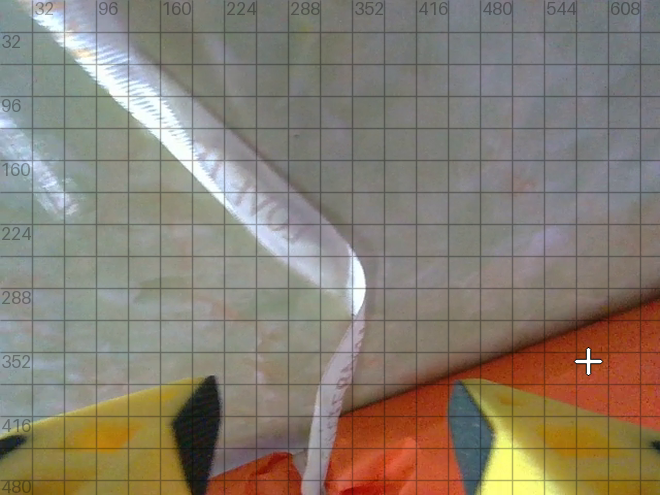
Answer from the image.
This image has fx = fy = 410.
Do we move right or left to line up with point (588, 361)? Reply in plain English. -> Right, judging by the image.
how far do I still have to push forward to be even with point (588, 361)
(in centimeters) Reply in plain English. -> 9.0 centimeters.
